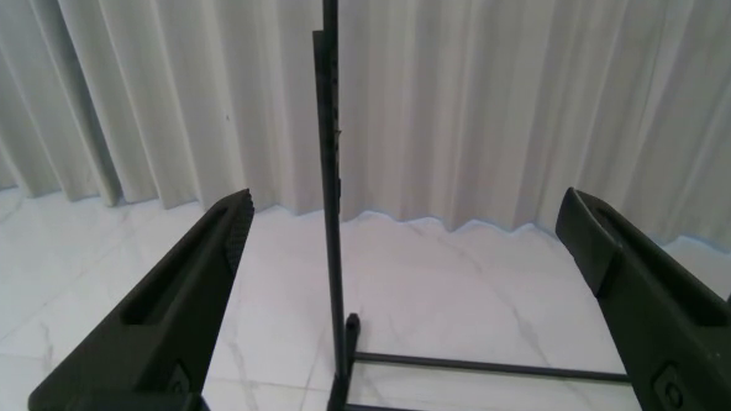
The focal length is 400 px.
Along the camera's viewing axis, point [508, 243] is 1.41 metres out.
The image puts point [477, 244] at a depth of 1.40 metres.
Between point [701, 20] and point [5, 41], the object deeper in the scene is point [5, 41].
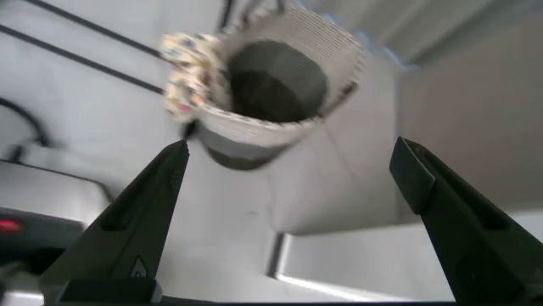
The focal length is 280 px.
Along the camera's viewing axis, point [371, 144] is 1.31 metres out.
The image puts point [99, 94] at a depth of 0.92 metres.
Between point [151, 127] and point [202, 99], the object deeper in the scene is point [151, 127].
